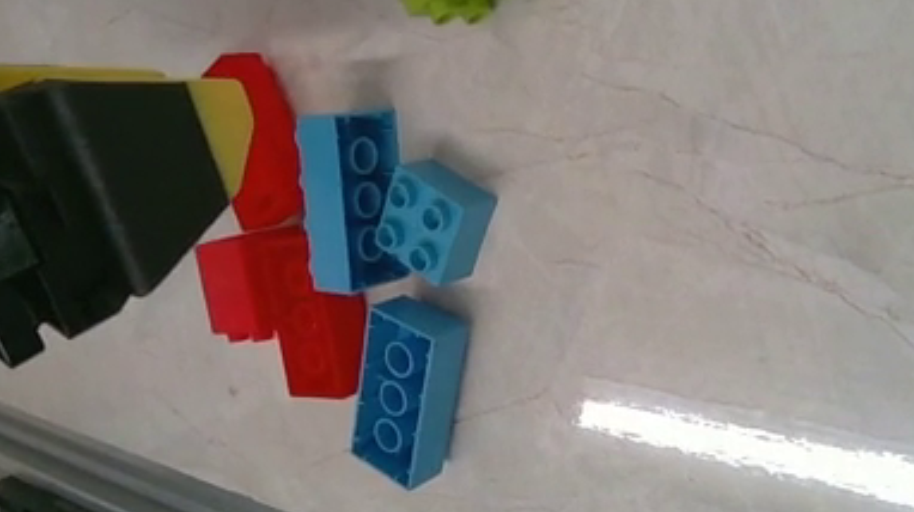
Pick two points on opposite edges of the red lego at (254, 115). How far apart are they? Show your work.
Physical span: about 6.8 cm
Opposite edges: (242, 54), (277, 226)
Apparent span = sqrt((277 - 242)^2 + (226 - 54)^2) = 176 px
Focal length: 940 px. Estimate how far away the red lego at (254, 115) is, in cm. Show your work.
Depth = focal length * physical span / apparent span = 940 * 6.8 / 176 = 36.3 cm
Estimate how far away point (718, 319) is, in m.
0.28
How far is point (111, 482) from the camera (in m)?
0.55
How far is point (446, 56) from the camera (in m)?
0.32
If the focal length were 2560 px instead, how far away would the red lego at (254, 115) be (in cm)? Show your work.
Depth = focal length * physical span / apparent span = 2560 * 6.8 / 176 = 98.9 cm
